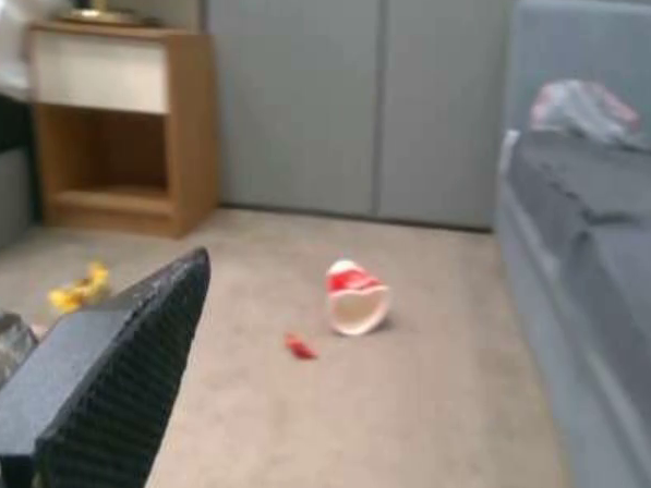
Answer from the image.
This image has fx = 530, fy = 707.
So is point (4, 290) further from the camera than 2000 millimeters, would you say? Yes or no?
No.

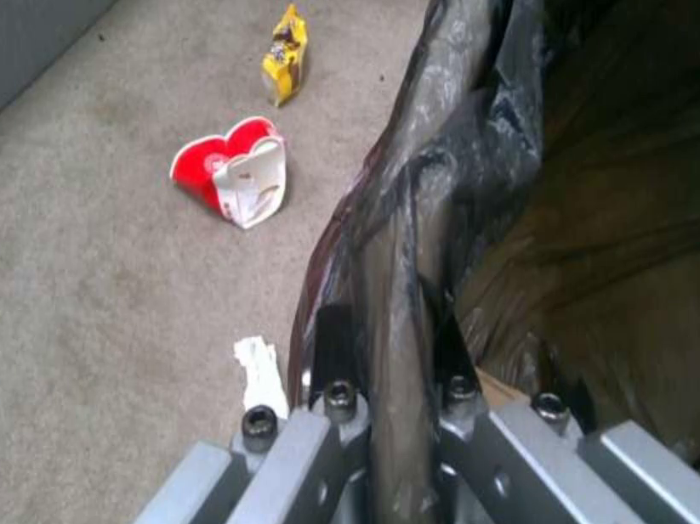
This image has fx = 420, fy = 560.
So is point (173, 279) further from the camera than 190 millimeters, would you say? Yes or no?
Yes.

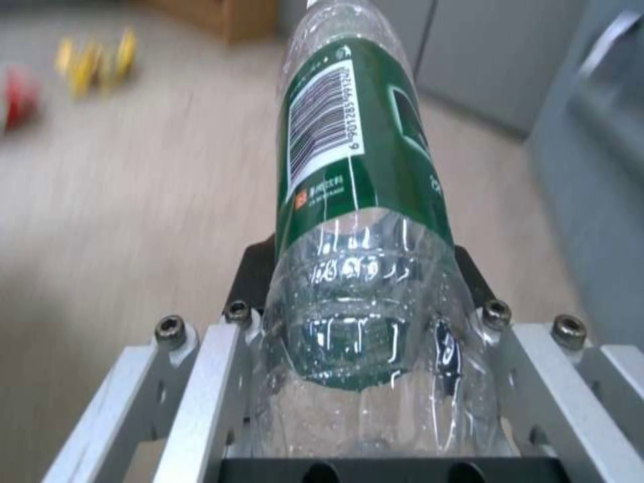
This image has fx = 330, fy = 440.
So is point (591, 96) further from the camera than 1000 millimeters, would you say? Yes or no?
No.

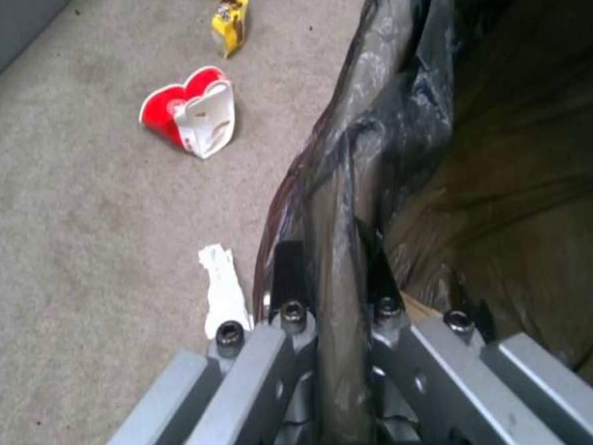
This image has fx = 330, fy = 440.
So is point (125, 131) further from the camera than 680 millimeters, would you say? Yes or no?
No.

